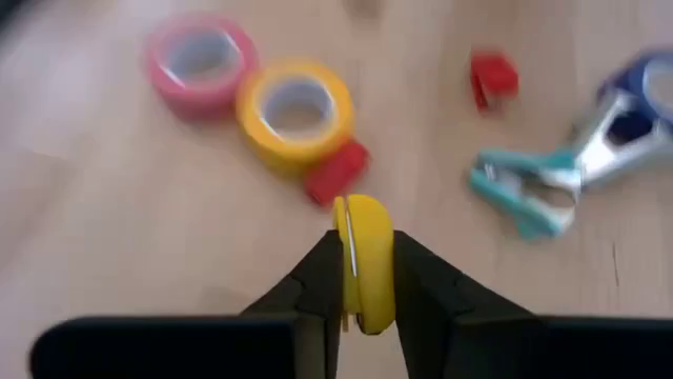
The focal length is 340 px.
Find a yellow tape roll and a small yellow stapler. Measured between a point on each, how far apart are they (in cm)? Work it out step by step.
Yellow tape roll: pixel (297, 111), depth ~ 21.1 cm
Small yellow stapler: pixel (364, 258), depth ~ 9.5 cm
Offset across the image ~ 7.4 cm
Depth offset = 21.1 - 9.5 = 11.6 cm
Distance = sqrt(offset across the image**2 + depth offset**2) = sqrt(7.4**2 + 11.6**2) = 13.8 cm
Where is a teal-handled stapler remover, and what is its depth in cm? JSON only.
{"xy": [527, 194], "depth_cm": 18.4}
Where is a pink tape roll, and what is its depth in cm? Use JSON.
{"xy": [202, 61], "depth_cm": 20.8}
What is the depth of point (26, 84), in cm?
20.9
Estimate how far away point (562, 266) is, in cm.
18.3
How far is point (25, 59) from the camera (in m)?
0.216
